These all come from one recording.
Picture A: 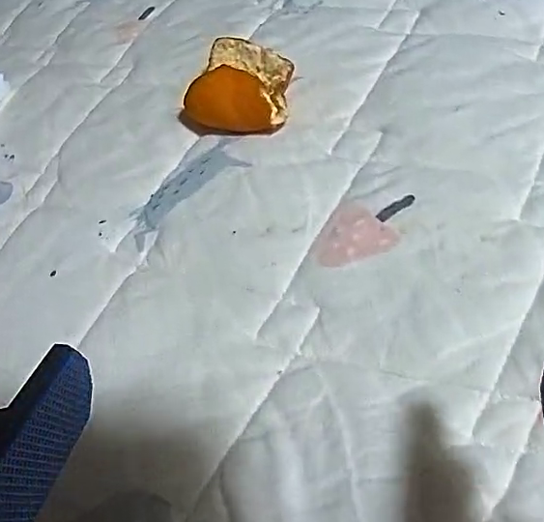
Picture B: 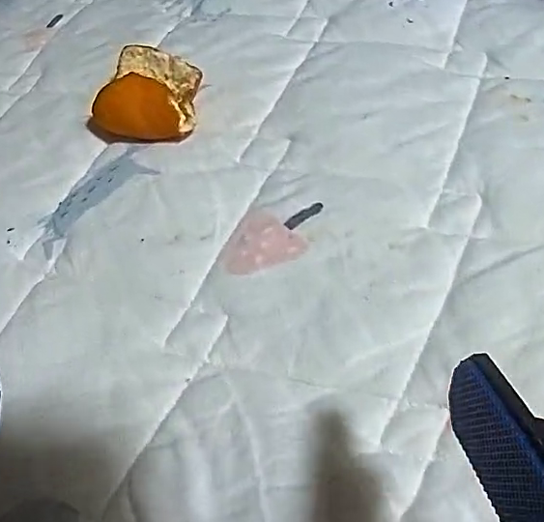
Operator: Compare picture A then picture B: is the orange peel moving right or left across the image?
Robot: Left
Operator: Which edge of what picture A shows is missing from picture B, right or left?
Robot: Left
